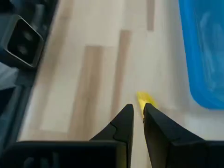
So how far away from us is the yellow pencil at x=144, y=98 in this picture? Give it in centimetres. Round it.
16 centimetres

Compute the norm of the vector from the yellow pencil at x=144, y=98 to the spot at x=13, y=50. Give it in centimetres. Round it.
14 centimetres

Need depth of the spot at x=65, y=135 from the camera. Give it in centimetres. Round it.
16 centimetres

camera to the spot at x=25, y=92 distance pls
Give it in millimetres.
185 millimetres

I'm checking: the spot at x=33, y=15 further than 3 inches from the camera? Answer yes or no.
yes

